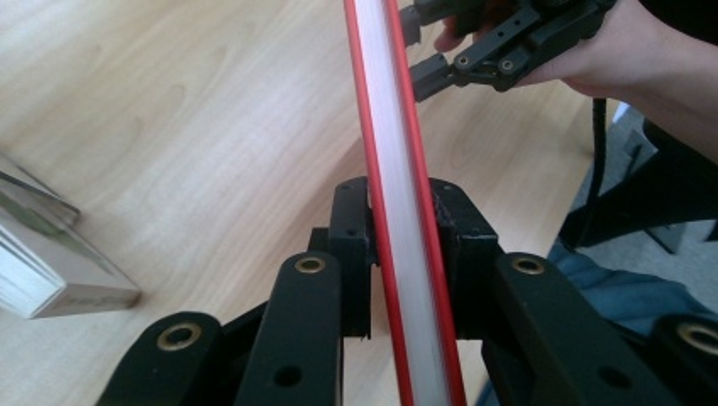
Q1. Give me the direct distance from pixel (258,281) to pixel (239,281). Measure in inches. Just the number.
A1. 0.5

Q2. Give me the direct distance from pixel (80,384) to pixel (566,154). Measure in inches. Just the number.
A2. 18.3

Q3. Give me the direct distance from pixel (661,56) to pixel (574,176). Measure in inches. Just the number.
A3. 7.5

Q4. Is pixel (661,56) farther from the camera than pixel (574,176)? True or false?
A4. False

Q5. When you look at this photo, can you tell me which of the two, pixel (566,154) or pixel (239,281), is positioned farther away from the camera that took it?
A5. pixel (566,154)

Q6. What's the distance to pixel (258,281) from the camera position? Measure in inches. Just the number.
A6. 10.9

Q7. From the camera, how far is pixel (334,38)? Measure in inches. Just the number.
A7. 13.6

